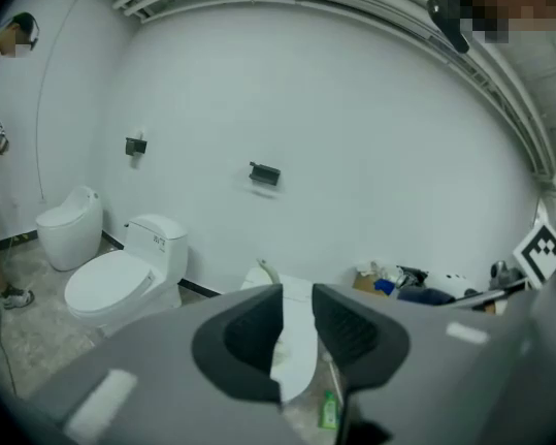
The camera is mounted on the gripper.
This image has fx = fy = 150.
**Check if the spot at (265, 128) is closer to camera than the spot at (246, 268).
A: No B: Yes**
B

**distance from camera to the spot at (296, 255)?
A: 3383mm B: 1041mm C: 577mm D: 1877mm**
B

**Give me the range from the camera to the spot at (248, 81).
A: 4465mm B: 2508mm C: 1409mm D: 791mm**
D

